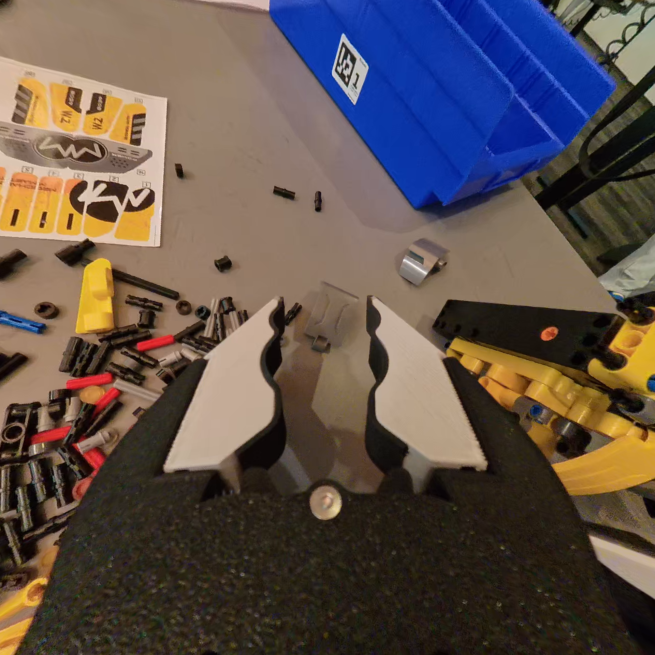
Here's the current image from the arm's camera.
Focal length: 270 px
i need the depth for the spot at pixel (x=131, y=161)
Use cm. 17.3 cm
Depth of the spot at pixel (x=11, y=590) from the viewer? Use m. 0.096 m
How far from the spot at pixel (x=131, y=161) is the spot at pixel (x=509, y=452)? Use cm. 24.0 cm
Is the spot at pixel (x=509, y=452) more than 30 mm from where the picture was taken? yes
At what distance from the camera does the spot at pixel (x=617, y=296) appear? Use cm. 123.2 cm
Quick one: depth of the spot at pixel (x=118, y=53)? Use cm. 20.1 cm
